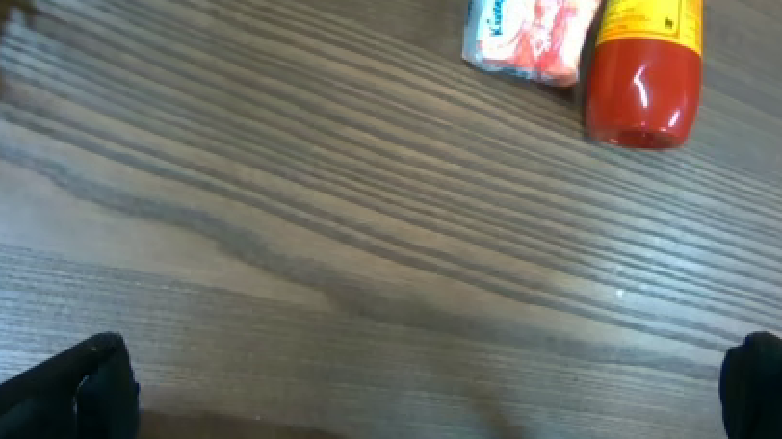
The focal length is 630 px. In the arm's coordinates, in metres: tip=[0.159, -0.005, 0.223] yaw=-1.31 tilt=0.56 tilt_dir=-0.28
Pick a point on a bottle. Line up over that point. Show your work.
Bottle: pixel (644, 83)
Spot straight below the gripper: (290, 215)
Offset right in the picture ≈ 0.180 m
Offset up in the picture ≈ 0.072 m
Picture right, in the arm's axes = (cos(yaw), sin(yaw)) = (cos(-1.31), sin(-1.31)) = (0.258, -0.966)
Picture up, in the arm's axes = (-sin(yaw), cos(yaw)) = (0.966, 0.258)
Move = offset right × picture right + offset up × picture up = 0.180 × (0.258, -0.966) + 0.072 × (0.966, 0.258) = (0.116, -0.155) m
New position = tip + move = (0.159, -0.005) + (0.116, -0.155) = (0.275, -0.160) m
Distance to move = √(0.116² + (-0.155)²) = 0.194 m
Already lined up (within 0.02 m)? 0.194 ≥ 0.02, so no
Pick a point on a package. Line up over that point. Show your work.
Package: pixel (534, 8)
Spot straight below the gripper: (290, 215)
Offset right in the picture ≈ 0.124 m
Offset up in the picture ≈ 0.112 m
Picture right, in the arm's axes = (cos(yaw), sin(yaw)) = (cos(-1.31), sin(-1.31)) = (0.258, -0.966)
Picture up, in the arm's axes = (-sin(yaw), cos(yaw)) = (0.966, 0.258)
Move = offset right × picture right + offset up × picture up = 0.124 × (0.258, -0.966) + 0.112 × (0.966, 0.258) = (0.140, -0.091) m
New position = tip + move = (0.159, -0.005) + (0.140, -0.091) = (0.299, -0.096) m
Distance to move = √(0.140² + (-0.091)²) = 0.167 m
Already lined up (within 0.02 m)? 0.167 ≥ 0.02, so no
